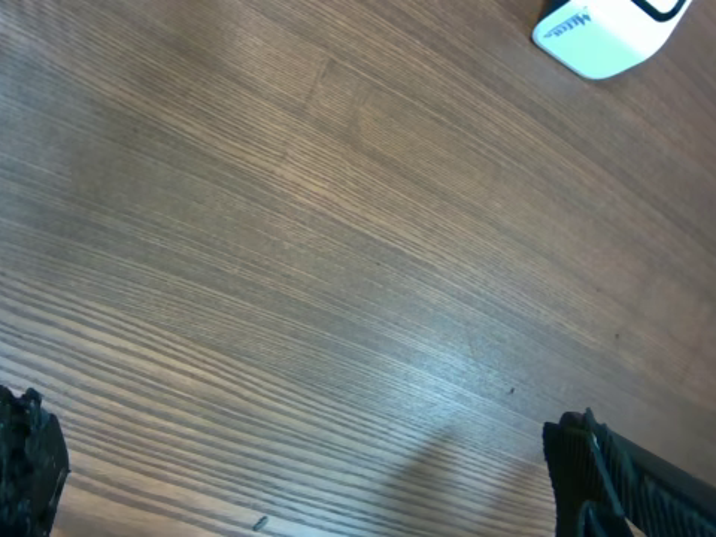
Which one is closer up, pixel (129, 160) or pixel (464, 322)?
Of the two, pixel (129, 160) and pixel (464, 322), the one nearest the camera is pixel (129, 160).
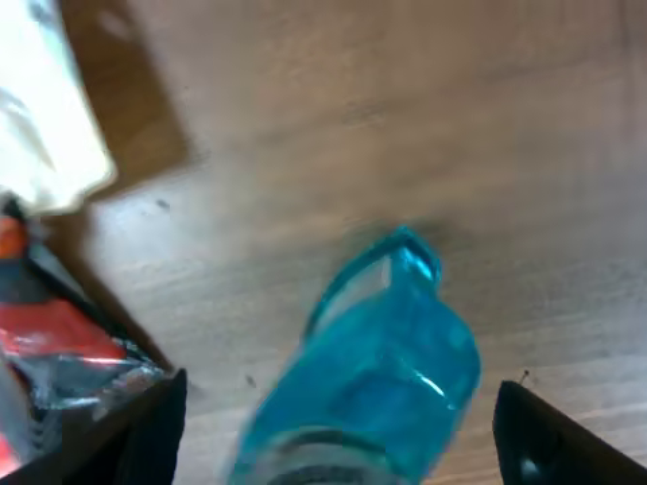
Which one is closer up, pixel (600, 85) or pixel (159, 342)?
Of the two, pixel (600, 85) and pixel (159, 342), the one nearest the camera is pixel (600, 85).
